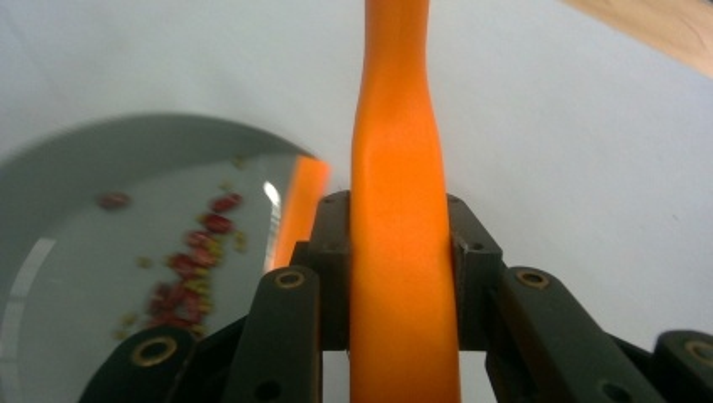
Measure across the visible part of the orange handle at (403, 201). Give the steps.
True size ~ 2.2 cm
Opposite edges: (352, 201), (444, 201)
Size in pixels = 444 - 352 = 92 px
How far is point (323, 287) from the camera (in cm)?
7.8
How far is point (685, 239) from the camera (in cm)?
17.5
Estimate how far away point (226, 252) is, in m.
0.183
